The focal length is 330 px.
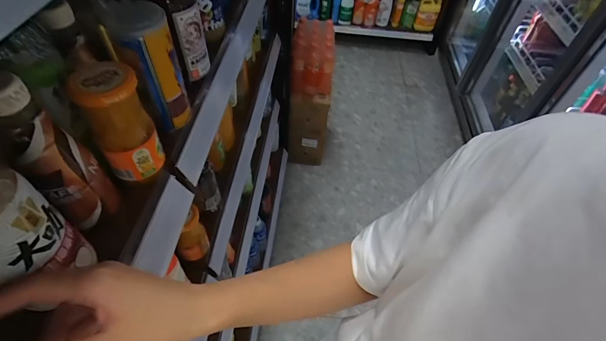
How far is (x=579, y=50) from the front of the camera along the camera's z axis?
3.591ft

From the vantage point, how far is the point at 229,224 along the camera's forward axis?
3.584 ft

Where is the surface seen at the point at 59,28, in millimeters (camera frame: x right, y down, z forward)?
(-227, -133, 311)

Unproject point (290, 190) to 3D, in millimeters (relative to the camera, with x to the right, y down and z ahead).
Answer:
(-61, 104, 1701)

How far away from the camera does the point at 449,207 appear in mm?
269

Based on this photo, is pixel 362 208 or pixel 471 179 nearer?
pixel 471 179

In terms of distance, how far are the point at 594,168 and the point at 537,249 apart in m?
0.06

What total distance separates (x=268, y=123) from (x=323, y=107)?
1.028 ft

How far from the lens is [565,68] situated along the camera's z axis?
114.4 centimetres

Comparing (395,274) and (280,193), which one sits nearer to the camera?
(395,274)

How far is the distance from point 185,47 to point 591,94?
145.3 centimetres

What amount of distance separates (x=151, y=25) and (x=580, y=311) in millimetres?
412

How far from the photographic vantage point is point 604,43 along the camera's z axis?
3.447 ft

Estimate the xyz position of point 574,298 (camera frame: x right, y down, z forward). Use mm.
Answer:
(138, 65, 169)

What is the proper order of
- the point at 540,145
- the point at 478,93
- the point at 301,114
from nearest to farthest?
the point at 540,145 < the point at 301,114 < the point at 478,93

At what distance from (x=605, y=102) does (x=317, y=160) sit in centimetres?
116.9

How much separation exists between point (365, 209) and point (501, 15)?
111.5 cm

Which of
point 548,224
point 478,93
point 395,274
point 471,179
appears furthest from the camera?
point 478,93

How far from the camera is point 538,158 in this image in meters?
0.22

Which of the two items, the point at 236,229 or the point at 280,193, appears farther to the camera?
the point at 280,193

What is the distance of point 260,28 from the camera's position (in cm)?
101.8

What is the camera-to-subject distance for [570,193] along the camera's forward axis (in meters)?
0.20

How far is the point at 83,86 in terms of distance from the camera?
0.29 metres
